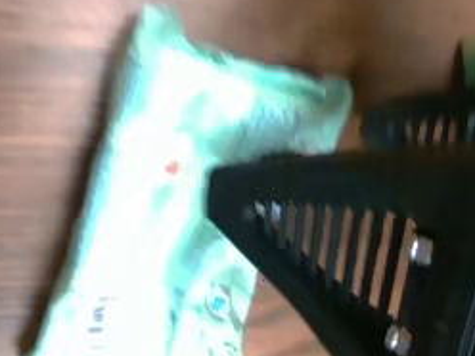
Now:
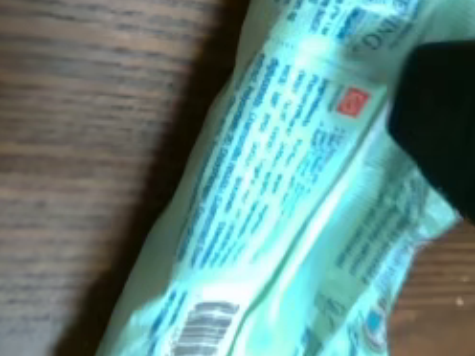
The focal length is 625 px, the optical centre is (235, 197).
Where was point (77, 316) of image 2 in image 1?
[29, 315]
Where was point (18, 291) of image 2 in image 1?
out of view
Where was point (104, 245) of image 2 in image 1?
[40, 269]
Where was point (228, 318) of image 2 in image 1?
[117, 306]
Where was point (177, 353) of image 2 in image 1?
[90, 331]
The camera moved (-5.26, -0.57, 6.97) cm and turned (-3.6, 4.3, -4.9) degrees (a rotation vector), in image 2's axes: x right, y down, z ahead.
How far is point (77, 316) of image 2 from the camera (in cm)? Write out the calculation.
In image 1: (29, 315)
Lens distortion: small
With the camera's turn undone = (29, 315) rotated by (3.6, -4.3, 4.9) degrees = (-30, 257)
Shift in x = -30 - 77 = -107 px
Pixels from centre = -30 - 235 = -265 px
Depth = (focal length · move right - pixels from centre · move ahead) / shift = (625 · (-5.26) - (-265) · 6.97) / (-107) = (-3287.5 - (-1847.05)) / (-107) = -1440.45 / (-107) = 13.5 cm
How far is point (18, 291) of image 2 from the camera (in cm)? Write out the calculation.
In image 1: out of view, so can't triangulate
Depth ≈ 12.7 cm
